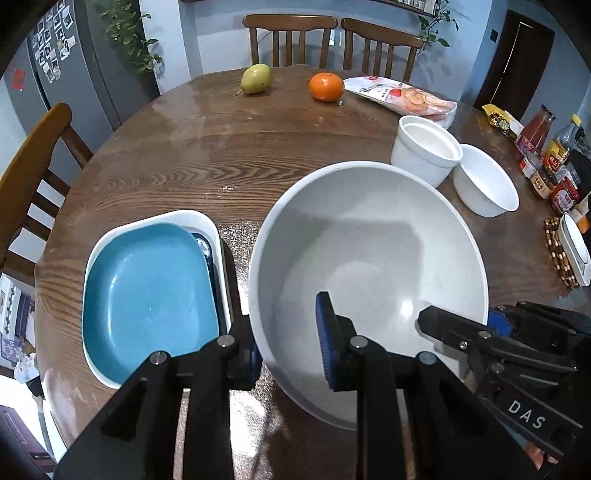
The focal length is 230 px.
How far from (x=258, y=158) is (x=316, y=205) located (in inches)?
6.33

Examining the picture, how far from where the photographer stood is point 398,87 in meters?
0.333

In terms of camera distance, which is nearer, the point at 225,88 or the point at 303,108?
the point at 303,108

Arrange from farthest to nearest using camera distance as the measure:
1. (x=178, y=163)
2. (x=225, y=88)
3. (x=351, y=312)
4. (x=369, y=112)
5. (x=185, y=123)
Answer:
1. (x=225, y=88)
2. (x=369, y=112)
3. (x=185, y=123)
4. (x=178, y=163)
5. (x=351, y=312)

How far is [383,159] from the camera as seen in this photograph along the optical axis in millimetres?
269

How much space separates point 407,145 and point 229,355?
0.243m

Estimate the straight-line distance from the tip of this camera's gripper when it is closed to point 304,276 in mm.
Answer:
16

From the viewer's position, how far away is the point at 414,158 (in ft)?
0.684

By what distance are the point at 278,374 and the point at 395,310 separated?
10.4 cm

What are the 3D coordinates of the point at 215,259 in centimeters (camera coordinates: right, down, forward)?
(-6.4, 1.4, 17.1)

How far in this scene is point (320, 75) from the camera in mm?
309

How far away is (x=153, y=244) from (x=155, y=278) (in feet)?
0.098

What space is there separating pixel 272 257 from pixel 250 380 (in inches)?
2.31

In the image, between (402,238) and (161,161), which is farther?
(161,161)

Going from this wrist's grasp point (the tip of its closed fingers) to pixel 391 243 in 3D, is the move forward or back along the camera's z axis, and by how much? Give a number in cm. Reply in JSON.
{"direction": "forward", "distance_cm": 2.2}

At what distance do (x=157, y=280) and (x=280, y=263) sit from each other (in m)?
0.119

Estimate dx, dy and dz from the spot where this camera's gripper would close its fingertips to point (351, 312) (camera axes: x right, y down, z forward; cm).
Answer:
(3.7, 1.3, 1.3)

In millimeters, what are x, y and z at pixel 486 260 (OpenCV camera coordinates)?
(227, 23, 200)

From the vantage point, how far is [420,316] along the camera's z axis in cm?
12.7

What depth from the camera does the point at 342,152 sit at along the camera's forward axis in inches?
10.62

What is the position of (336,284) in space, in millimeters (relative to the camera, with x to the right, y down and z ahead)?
(27, 29, 150)

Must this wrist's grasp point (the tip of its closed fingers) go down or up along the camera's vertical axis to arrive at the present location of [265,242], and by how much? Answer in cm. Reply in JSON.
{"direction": "up", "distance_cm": 3.5}

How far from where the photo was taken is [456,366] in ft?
0.303

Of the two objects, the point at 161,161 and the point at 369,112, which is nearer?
the point at 161,161

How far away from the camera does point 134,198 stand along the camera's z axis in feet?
0.742

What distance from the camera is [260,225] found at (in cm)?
21.0

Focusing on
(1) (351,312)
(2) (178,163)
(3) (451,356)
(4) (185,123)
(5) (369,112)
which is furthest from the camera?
(5) (369,112)
